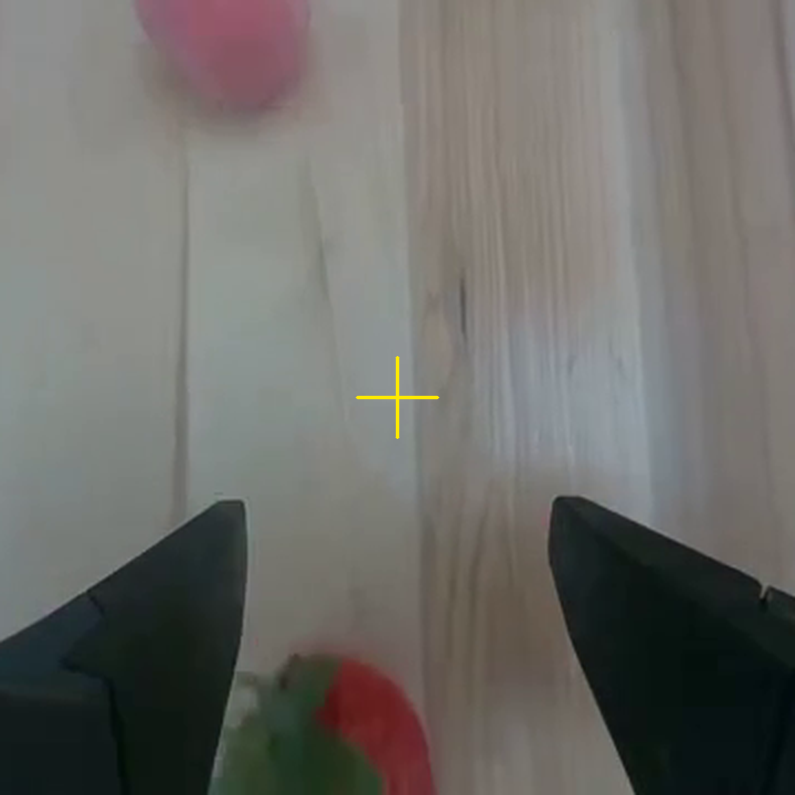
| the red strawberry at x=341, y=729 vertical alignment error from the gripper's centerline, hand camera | down 44 mm |
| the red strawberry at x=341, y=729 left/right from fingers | left 9 mm |
